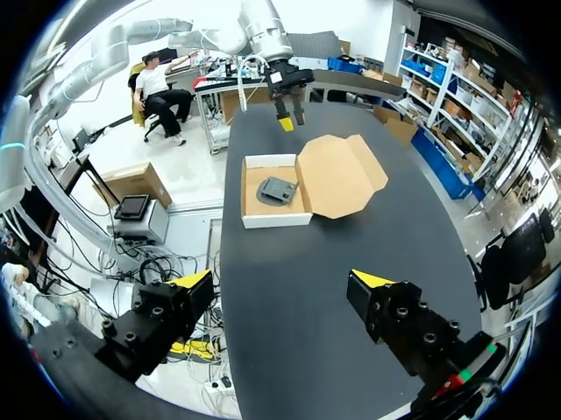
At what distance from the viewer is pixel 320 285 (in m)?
0.326

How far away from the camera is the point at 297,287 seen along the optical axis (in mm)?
324

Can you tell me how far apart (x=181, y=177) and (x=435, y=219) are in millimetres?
1850

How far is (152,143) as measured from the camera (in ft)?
6.288

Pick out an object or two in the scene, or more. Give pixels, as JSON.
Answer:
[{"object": "box", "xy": [276, 214]}]

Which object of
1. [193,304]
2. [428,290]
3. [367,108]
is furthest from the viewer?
[367,108]

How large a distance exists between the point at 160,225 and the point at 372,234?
3.873 ft

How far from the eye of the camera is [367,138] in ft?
2.125

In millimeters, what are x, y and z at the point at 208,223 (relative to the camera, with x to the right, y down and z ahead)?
(-495, 87, 1160)

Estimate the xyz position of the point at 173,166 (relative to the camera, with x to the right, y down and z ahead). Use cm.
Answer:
(-113.2, -45.5, 163.4)

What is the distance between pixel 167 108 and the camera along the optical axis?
1.640 meters

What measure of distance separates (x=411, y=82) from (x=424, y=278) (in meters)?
3.578

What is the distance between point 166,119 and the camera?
1.709m

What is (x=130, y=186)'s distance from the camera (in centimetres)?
100.7

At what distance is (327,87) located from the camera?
1723mm

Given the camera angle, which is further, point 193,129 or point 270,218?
point 193,129

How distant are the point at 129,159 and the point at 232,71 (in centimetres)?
174.6

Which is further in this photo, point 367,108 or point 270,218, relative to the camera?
point 367,108
